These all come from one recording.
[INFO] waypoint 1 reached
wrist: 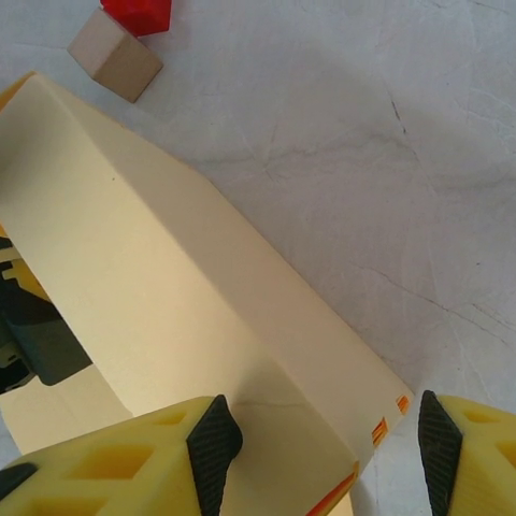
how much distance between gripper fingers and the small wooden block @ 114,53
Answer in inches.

Roughly 8.7 in

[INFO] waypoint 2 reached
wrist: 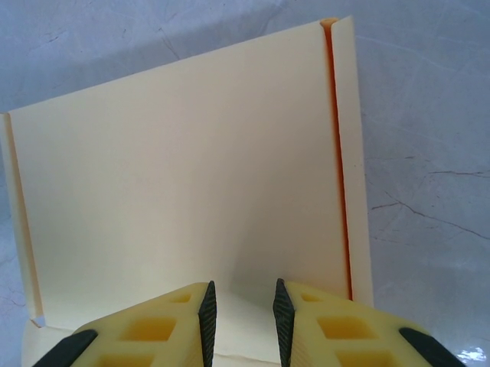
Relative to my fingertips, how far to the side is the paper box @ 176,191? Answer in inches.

Left by 0.9 in

